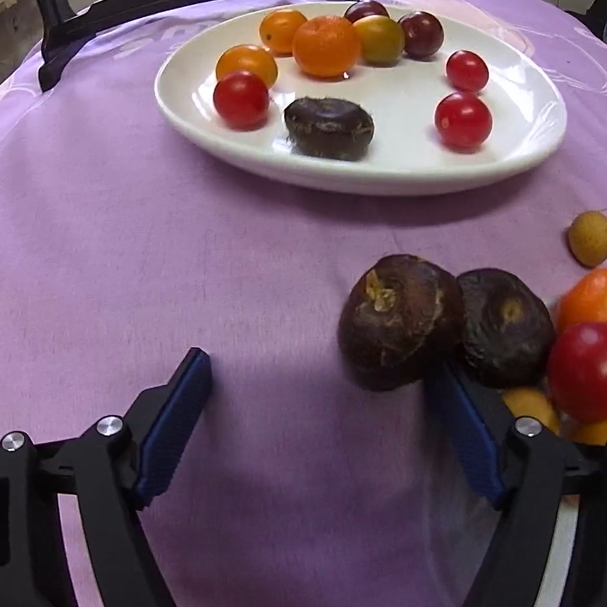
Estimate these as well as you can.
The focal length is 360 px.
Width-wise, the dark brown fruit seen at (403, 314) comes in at 41mm.
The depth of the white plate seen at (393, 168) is 122mm.
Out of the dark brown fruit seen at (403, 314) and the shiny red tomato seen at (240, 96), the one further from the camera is the shiny red tomato.
